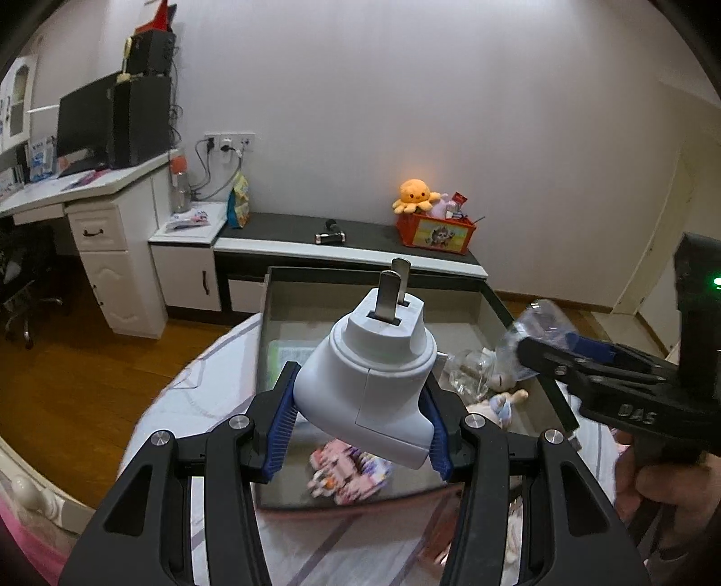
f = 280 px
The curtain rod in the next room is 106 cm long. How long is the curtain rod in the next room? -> The curtain rod in the next room is 106 cm long.
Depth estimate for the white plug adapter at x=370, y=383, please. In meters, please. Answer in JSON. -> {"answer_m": 0.082}
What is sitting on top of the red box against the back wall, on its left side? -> An orange plush octopus
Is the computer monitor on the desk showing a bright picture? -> No, its screen is dark.
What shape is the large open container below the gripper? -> The open container is rectangular.
